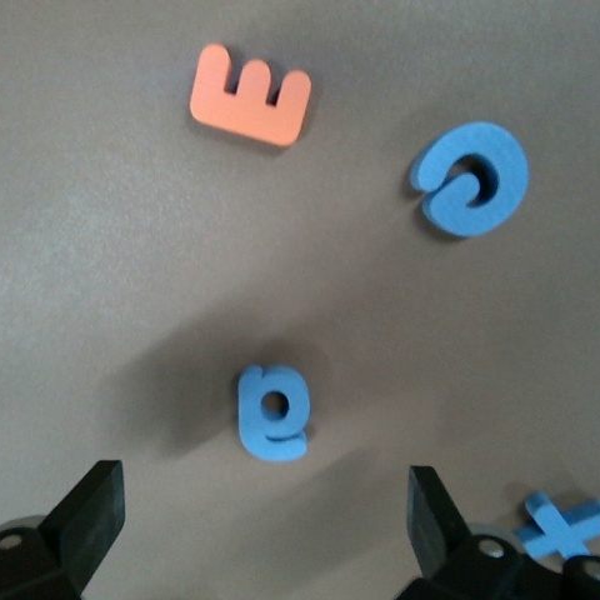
Relative to the end effector, the chunky blue toy letter at column 485, row 143 falls on the right.
